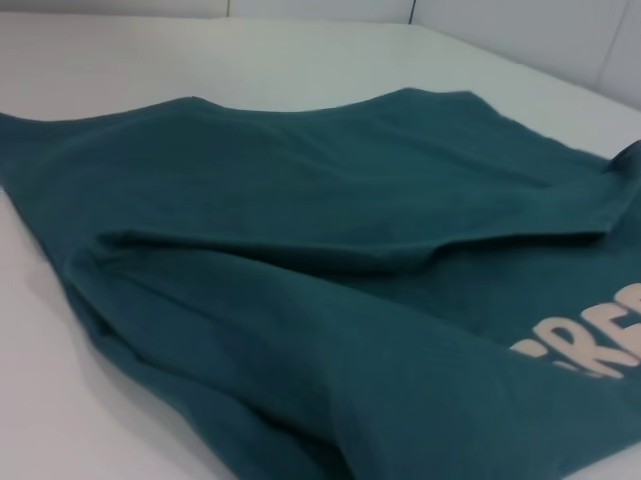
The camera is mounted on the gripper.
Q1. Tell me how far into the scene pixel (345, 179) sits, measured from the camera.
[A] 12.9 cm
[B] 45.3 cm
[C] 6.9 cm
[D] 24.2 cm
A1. [B] 45.3 cm

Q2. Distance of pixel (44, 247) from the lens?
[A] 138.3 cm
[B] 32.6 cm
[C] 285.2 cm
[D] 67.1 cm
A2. [B] 32.6 cm

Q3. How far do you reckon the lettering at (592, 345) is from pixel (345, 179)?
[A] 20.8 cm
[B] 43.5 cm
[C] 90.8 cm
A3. [A] 20.8 cm

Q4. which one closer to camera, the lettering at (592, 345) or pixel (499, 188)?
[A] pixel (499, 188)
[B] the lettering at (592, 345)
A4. [B] the lettering at (592, 345)

